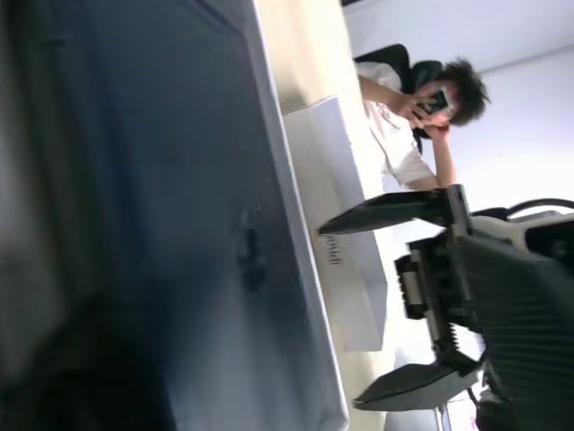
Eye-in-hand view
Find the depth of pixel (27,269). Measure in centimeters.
9.2 centimetres.

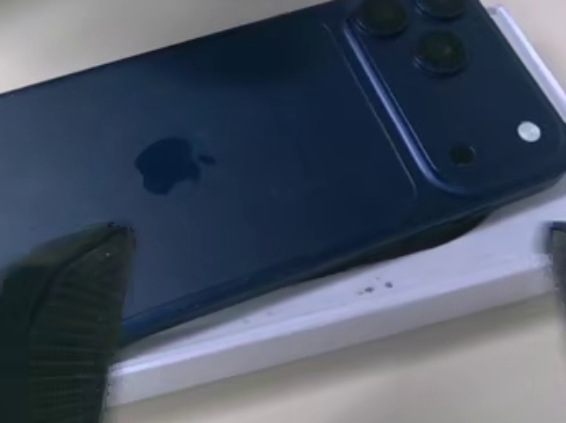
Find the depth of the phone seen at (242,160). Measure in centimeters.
17.0 centimetres.

